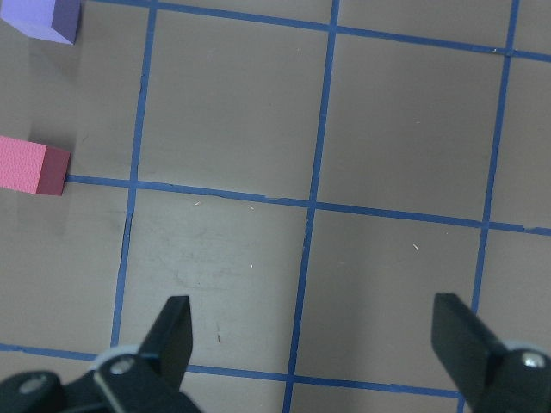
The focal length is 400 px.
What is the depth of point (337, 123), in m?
0.541
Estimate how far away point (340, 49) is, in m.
0.540
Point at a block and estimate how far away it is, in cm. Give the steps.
Pixel: (33, 168)
Edges: (25, 192), (35, 143)
Apparent span = √((35 − 25)² + (192 − 143)²) = 50 px
Physical span ≈ 5.8 cm
Depth = focal length × physical span ÷ apparent span = 400 × 5.8 ÷ 50 = 46.4 cm
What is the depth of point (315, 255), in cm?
54.3
